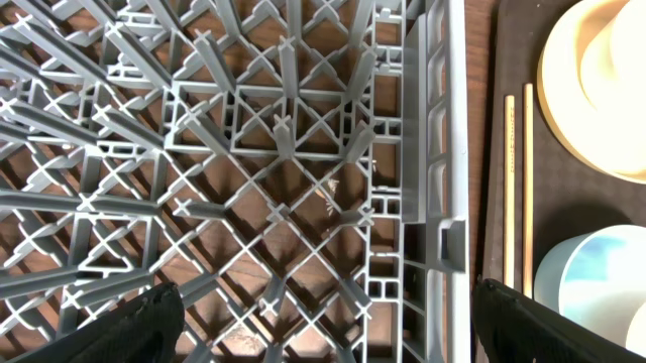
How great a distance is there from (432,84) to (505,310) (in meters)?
0.192

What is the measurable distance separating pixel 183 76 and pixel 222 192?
0.343ft

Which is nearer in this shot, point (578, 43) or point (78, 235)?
point (78, 235)

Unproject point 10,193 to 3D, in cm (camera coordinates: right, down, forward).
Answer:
(-18.7, 0.6, 19.2)

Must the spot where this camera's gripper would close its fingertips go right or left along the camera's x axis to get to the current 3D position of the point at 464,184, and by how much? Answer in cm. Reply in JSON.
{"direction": "right", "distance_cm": 8.3}

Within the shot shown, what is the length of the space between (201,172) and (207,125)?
0.081 m

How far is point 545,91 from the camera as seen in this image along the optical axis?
296 millimetres

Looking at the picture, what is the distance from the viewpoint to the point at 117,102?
0.272 meters

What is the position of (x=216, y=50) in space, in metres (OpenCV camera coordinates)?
(-0.072, -0.087, 0.215)

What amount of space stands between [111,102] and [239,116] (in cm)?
10.9

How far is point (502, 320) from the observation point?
7.5 cm

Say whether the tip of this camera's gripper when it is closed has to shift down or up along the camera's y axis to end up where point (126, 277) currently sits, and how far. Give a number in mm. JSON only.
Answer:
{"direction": "down", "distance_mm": 33}

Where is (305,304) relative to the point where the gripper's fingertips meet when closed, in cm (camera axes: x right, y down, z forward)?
(-1.6, 6.7, 17.5)

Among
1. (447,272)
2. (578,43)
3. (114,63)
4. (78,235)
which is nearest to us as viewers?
(447,272)

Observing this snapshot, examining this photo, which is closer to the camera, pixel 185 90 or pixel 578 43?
pixel 185 90

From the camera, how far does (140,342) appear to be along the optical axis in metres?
0.078

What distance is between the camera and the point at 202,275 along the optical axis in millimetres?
260

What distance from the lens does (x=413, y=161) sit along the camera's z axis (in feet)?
0.844

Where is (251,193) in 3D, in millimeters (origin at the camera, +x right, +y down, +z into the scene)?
(-63, 9, 279)

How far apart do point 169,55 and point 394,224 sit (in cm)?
24.2

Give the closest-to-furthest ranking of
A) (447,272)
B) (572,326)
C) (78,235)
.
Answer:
(572,326)
(447,272)
(78,235)

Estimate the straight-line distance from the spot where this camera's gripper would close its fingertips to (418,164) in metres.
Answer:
0.172

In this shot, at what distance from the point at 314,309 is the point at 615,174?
0.961 feet

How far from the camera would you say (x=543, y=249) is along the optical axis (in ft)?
0.946

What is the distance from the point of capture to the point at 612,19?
1.018 feet

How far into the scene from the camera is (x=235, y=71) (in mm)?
292

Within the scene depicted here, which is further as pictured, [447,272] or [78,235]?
[78,235]
